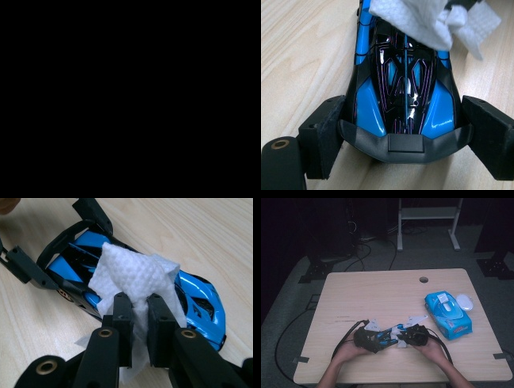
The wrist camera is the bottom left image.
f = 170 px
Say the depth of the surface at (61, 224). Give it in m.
That's 0.20 m.
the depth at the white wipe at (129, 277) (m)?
About 0.09 m from the camera.
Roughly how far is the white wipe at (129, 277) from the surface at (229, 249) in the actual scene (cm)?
14 cm
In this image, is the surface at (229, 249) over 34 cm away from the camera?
no
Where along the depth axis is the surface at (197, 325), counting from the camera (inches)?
Close to 5 in.
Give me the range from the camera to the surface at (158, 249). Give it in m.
It's about 0.18 m away.
